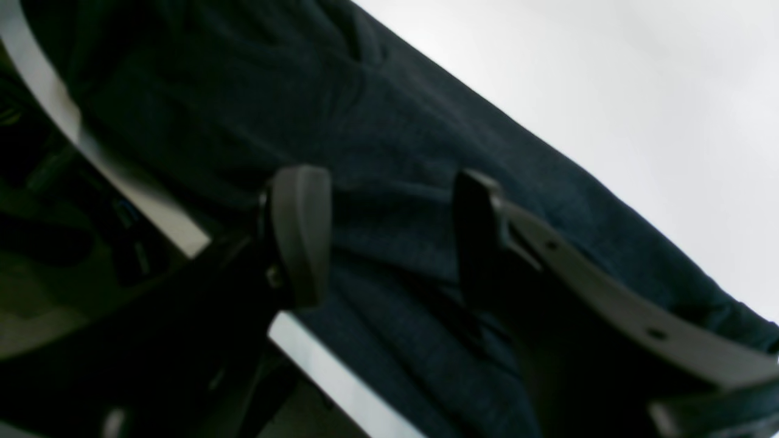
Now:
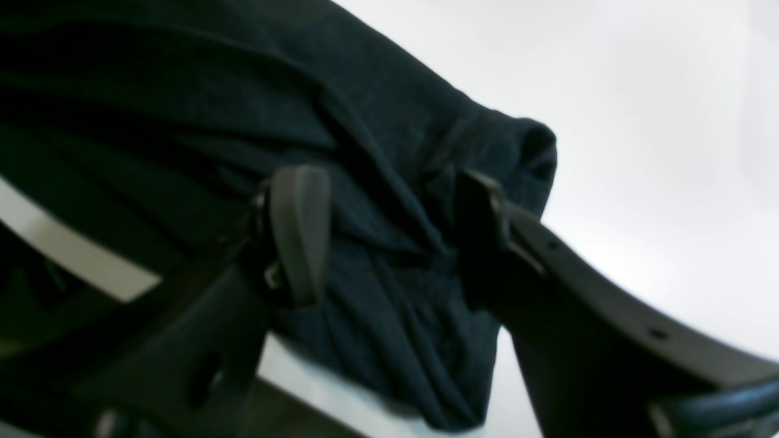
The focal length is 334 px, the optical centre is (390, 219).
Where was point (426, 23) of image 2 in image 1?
[602, 133]
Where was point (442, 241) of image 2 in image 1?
hidden
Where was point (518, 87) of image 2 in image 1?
[690, 211]
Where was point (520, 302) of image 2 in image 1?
on the gripper
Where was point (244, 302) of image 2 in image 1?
on the gripper
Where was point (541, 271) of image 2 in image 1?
on the gripper
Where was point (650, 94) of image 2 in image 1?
out of view
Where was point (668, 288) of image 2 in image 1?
out of view
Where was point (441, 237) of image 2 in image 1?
hidden
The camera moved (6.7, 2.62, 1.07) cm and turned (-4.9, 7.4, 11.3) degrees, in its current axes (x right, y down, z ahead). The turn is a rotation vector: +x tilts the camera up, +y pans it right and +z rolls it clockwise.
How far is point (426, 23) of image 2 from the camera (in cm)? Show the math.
Same point in image 1: (602, 133)
Lens distortion: small
With the camera's turn undone = (602, 133) rotated by (4.9, -7.4, -11.3) degrees = (529, 74)
Shift in x = 529 - 426 = 103 px
Pixels from centre = 529 - 390 = 139 px
Depth = (focal length × move right - pixels from centre × move ahead) / shift = (334 × 6.7 - 139 × 1.07) / 103 = (2237.8 - 148.73) / 103 = 2089.07 / 103 = 20.3 cm
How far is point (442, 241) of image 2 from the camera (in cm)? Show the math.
Same point in image 1: hidden, so can't triangulate
Depth by eye ≈ 15.4 cm
